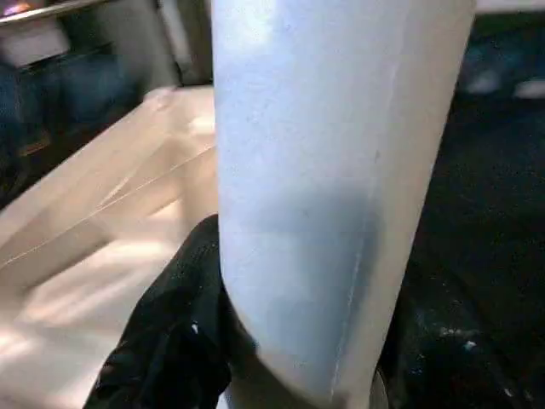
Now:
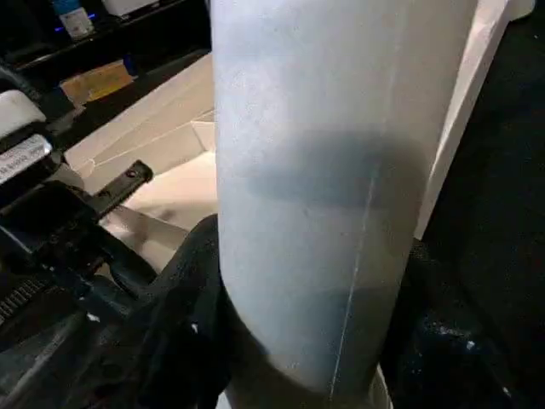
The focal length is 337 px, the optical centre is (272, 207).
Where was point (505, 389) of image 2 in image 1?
on the gripper
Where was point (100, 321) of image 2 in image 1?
out of view
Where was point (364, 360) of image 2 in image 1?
on the gripper
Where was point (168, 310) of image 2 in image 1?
on the gripper
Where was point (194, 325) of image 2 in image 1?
on the gripper
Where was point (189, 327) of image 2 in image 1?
on the gripper
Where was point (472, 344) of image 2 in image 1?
on the gripper
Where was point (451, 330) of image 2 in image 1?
on the gripper
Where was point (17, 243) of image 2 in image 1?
out of view
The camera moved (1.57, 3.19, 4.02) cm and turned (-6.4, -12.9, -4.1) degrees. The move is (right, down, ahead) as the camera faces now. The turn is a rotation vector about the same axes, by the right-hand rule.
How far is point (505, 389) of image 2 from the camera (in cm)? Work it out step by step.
Match in image 1: it moves with the camera, so can't triangulate
Estimated depth ≈ 5.2 cm
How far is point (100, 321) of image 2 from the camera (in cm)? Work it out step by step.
Match in image 1: out of view, so can't triangulate
Estimated depth ≈ 19.1 cm
